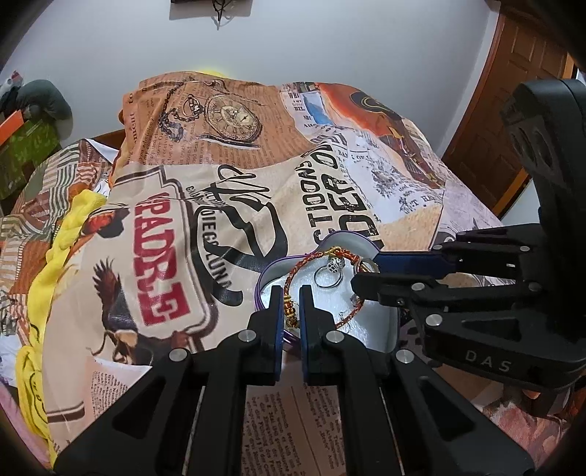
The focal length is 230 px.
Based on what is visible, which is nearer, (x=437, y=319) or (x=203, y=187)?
(x=437, y=319)

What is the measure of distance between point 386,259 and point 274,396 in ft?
0.39

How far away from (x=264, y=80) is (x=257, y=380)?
136.3cm

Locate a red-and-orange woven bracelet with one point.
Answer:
(315, 267)

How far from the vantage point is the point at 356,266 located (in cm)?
15.4

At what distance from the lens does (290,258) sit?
0.15 metres

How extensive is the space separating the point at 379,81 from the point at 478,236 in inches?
61.67

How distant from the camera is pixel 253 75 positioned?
3.299 feet

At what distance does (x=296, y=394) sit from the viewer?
0.396 feet

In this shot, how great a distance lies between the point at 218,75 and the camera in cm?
94.3

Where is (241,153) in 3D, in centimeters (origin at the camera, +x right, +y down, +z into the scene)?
(-9.5, -15.0, 38.1)

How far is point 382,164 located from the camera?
1.068ft

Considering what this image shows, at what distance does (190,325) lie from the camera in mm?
142

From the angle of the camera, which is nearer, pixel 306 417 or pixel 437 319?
pixel 437 319

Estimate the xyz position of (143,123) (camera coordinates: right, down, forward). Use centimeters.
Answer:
(-27.2, -20.3, 30.1)

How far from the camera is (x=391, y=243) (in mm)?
213

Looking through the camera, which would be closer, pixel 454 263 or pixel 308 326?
pixel 308 326

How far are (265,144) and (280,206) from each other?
0.27 metres
